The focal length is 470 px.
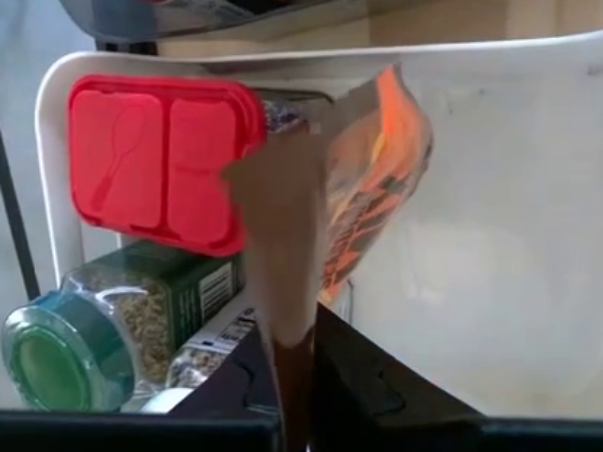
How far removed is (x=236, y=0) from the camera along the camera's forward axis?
130 mm

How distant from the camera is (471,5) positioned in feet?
0.568

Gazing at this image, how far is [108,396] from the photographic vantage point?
128 millimetres

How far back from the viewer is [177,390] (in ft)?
0.423

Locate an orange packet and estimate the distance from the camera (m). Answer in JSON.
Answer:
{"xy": [361, 189], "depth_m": 0.102}

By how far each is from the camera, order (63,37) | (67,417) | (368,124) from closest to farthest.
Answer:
(67,417), (368,124), (63,37)

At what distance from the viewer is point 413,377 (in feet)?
0.230

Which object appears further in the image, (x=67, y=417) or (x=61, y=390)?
(x=61, y=390)

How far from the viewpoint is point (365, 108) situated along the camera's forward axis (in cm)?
9.7

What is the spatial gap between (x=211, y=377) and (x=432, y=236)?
0.143 meters

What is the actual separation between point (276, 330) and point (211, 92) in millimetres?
72

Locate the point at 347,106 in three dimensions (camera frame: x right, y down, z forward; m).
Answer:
(0.009, -0.023, 0.092)

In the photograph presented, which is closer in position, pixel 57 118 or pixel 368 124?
pixel 368 124

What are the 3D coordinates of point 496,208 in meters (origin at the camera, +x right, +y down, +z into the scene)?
(0.072, -0.006, 0.185)

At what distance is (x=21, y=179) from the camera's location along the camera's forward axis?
1.388 m

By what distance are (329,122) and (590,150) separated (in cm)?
12.7

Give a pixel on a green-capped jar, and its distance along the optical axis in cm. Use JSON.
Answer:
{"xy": [71, 352], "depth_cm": 12.7}

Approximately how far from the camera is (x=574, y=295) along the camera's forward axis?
184 millimetres

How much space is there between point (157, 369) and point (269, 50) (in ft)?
0.445

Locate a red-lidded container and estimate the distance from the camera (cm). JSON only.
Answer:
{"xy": [164, 162], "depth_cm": 12.8}
